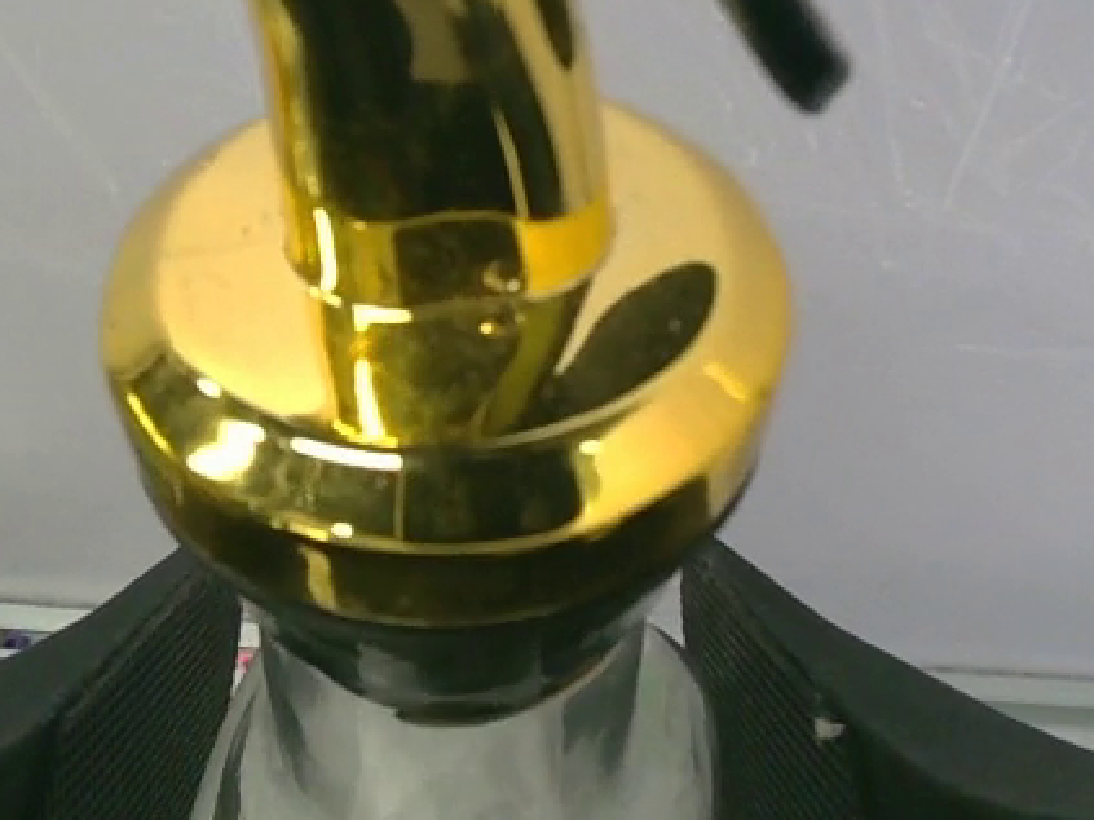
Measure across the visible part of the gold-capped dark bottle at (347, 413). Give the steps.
True size ≈ 4.0 cm
Opposite edges: (122, 413), (764, 413)
Size in pixels = 764 - 122 = 642 px
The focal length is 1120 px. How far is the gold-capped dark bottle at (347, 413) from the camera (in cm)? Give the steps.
Depth = focal length × true size / size in pixels = 1120 × 4.0 / 642 = 7.0 cm
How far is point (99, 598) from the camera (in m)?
0.385
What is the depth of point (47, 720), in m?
0.086
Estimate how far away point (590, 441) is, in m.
0.065
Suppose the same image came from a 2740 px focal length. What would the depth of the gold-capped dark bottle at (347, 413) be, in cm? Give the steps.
Depth = focal length × true size / size in pixels = 2740 × 4.0 / 642 = 17.1 cm
